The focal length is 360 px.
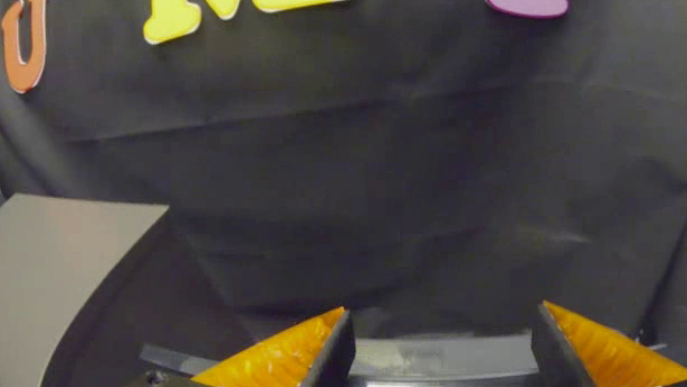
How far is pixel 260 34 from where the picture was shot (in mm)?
445

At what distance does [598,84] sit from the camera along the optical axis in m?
0.411

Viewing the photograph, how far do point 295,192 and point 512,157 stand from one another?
0.372 metres

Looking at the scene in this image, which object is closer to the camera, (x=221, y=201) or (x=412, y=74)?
(x=412, y=74)

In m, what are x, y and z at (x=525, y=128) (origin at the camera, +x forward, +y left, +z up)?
(0.494, -0.276, 0.117)

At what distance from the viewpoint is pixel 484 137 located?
0.519 meters

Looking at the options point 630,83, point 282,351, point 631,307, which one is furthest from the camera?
point 631,307

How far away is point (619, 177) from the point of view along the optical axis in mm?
468

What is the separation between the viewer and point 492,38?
417 mm

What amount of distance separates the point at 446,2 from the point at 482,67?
4.72 inches

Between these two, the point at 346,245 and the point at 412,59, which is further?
the point at 346,245

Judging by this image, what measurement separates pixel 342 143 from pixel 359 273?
0.346m

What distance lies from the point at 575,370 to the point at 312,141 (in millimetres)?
515

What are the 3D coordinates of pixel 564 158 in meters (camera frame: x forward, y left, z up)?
(0.503, -0.355, 0.065)

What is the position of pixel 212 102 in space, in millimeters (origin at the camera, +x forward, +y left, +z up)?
(528, 216, 156)

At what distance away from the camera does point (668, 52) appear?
0.318 meters

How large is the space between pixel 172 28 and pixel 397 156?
432 millimetres

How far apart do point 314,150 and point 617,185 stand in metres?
0.513

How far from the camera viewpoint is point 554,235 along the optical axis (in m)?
0.598

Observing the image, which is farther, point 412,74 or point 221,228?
point 221,228

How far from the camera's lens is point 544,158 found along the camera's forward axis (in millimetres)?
517

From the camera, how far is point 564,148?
49.2 centimetres

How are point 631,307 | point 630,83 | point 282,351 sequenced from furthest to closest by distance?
1. point 631,307
2. point 630,83
3. point 282,351
